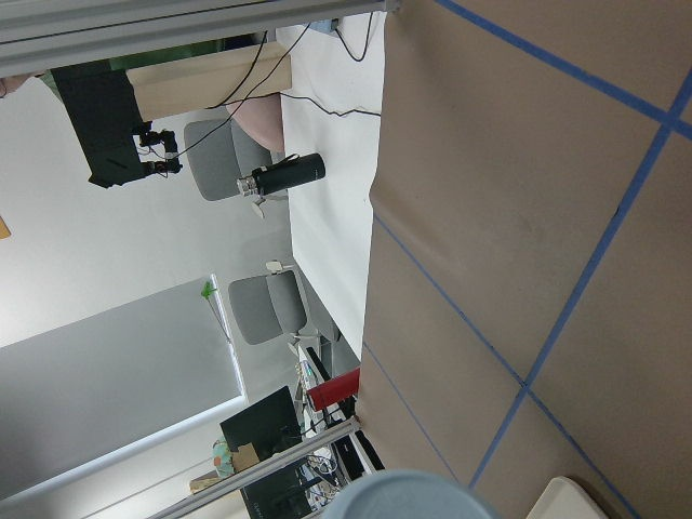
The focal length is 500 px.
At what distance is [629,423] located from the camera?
20.68 inches

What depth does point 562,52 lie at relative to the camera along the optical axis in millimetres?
448

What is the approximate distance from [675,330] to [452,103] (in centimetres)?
34.4

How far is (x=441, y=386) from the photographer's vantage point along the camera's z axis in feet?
2.959

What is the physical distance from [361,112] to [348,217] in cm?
31.7

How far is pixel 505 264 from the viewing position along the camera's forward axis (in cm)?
62.1

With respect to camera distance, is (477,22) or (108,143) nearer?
(477,22)

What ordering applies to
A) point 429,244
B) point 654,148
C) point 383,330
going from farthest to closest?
point 383,330, point 429,244, point 654,148

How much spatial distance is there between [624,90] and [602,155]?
0.060 m

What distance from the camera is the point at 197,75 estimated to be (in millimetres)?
1218

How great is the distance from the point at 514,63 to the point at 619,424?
0.398 m

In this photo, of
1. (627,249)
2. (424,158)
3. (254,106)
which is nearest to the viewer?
(627,249)

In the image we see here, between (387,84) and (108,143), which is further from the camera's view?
(108,143)

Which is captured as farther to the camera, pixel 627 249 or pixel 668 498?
pixel 668 498

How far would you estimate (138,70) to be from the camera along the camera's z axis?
120.6 cm

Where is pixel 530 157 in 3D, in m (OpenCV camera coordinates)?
(0.192, -0.106, 0.525)

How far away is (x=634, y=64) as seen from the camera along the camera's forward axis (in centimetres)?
39.3

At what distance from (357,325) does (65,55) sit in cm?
114.0

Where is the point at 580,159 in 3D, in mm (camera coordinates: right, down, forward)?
(219, -92, 469)

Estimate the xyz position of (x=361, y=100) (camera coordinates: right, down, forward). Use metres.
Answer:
(0.029, -0.325, 1.029)

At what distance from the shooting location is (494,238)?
0.623 metres

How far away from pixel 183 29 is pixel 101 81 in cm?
73.5

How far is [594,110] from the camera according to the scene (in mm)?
439
